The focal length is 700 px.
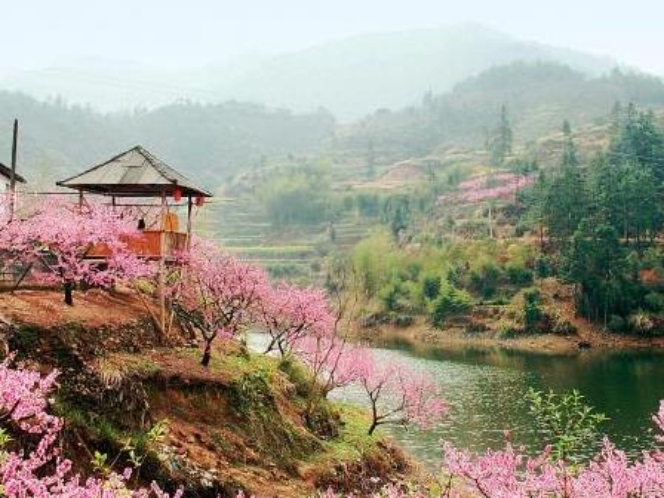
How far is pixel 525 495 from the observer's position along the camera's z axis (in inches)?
371

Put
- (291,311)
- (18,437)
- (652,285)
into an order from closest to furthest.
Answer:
(18,437) < (291,311) < (652,285)

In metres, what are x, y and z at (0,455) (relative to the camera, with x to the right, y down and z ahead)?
(-3.00, 1.87, 6.22)

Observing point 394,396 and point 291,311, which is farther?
point 394,396

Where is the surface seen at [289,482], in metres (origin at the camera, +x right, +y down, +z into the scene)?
(-1.16, 6.39, 19.08)

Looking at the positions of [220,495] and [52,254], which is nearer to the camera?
[220,495]

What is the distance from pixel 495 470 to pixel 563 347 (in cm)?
6097

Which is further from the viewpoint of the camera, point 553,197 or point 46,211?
point 553,197

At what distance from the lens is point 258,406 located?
20.9m

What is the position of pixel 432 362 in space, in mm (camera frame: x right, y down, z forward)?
(8367, 9522, 59199)

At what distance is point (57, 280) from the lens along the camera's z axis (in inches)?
823

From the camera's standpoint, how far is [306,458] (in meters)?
21.4

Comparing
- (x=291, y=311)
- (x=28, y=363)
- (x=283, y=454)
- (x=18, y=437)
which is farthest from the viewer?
(x=291, y=311)

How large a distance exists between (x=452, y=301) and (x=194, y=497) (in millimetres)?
64931

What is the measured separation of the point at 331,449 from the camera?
2313cm

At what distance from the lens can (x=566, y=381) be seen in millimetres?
50636

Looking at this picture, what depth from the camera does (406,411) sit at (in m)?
33.0

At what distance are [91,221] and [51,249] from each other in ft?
4.68

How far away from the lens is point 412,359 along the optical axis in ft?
199

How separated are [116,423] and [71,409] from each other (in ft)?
4.04

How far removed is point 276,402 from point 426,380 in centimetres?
1644

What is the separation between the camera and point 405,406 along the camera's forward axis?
105 ft

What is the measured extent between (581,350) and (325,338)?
3715 centimetres
